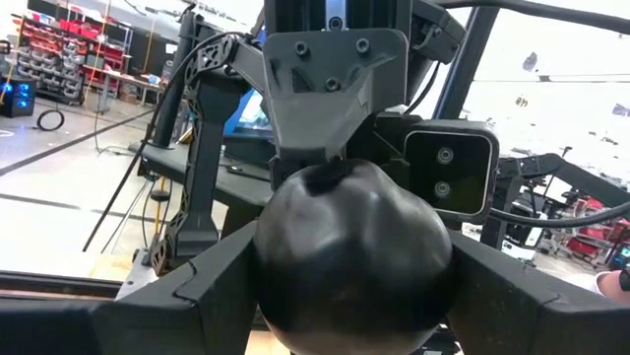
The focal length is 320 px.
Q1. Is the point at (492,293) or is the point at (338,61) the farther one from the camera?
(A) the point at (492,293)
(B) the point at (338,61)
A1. B

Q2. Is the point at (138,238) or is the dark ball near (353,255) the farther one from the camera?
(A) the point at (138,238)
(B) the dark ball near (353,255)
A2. A

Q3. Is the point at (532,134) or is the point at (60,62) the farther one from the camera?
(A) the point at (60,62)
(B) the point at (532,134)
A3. A

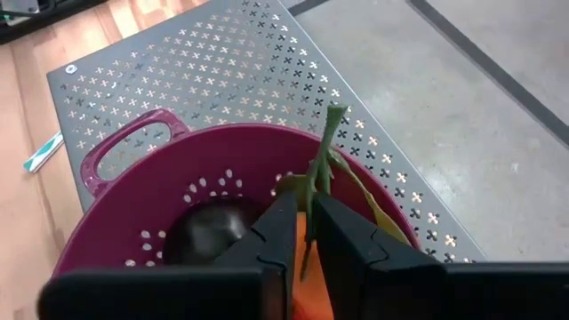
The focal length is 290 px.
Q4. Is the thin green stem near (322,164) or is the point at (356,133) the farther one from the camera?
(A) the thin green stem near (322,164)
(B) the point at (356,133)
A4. B

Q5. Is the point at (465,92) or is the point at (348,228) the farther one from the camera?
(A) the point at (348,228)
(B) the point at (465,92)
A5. B

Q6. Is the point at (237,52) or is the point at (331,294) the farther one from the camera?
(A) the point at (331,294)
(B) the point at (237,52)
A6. B

